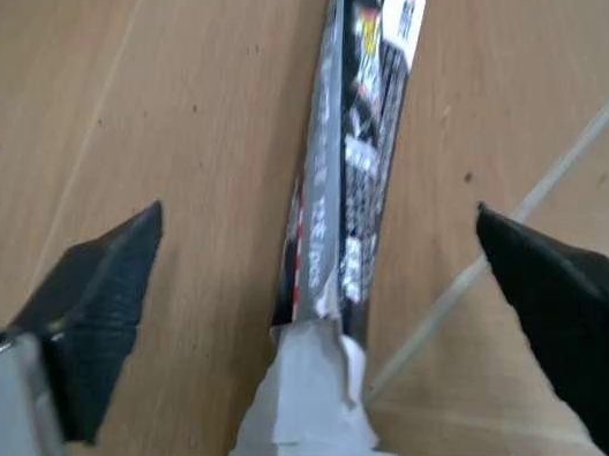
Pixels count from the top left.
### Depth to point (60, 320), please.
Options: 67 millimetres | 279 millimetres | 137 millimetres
67 millimetres

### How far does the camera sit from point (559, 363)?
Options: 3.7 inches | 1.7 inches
3.7 inches

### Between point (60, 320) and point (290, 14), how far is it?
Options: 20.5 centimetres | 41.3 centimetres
20.5 centimetres

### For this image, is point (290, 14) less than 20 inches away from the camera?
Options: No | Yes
Yes

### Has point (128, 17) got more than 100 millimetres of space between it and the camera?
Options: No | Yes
Yes

